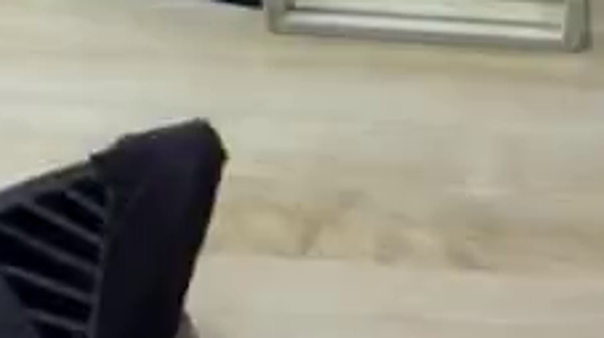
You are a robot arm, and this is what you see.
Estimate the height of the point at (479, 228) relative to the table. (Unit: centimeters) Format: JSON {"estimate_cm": 0.0}
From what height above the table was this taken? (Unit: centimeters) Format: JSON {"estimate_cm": 35.7}
